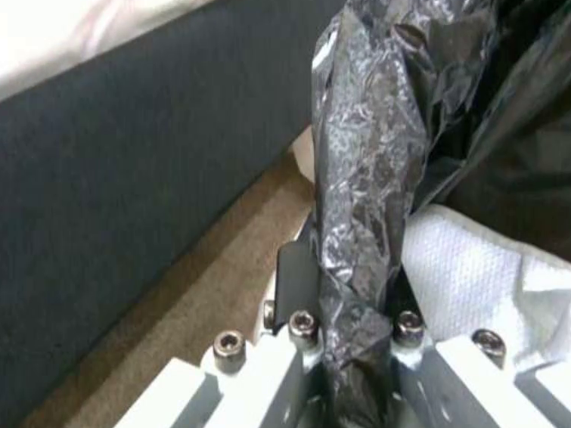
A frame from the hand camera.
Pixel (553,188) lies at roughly 19.7 centimetres from the camera.
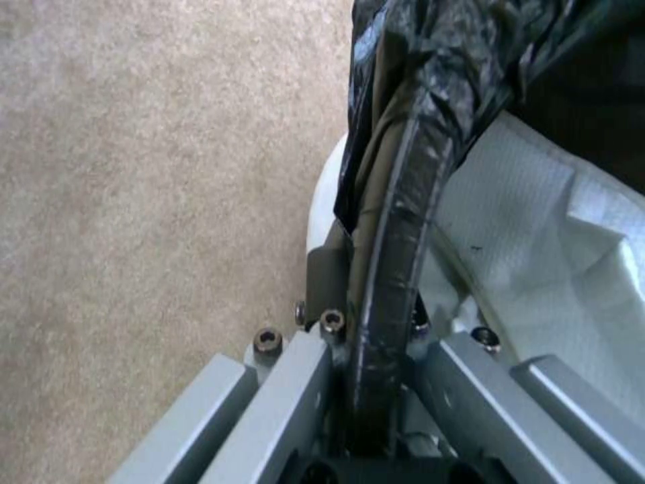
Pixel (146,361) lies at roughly 30.4 centimetres from the camera.
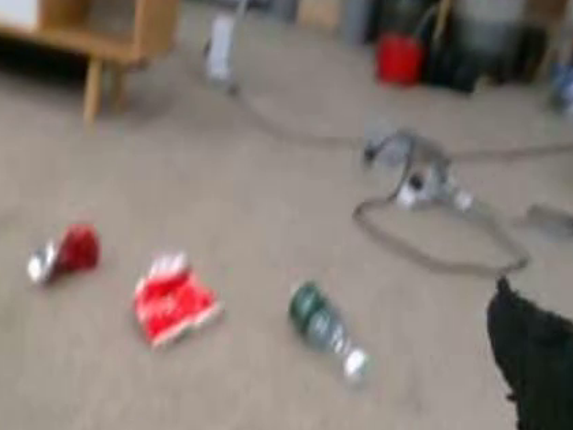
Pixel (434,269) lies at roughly 145.7 centimetres from the camera.
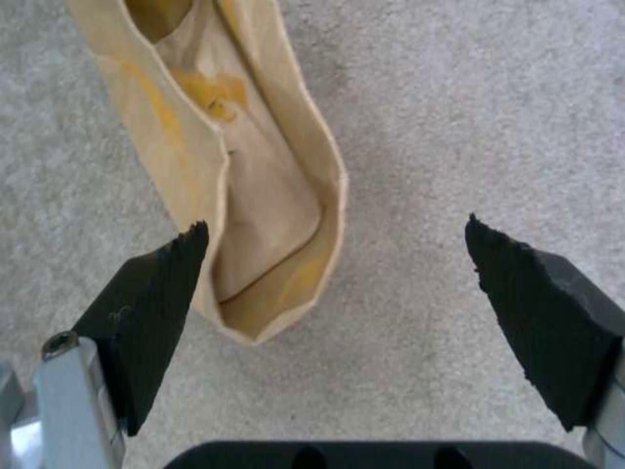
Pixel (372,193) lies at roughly 19.5 centimetres from the camera.
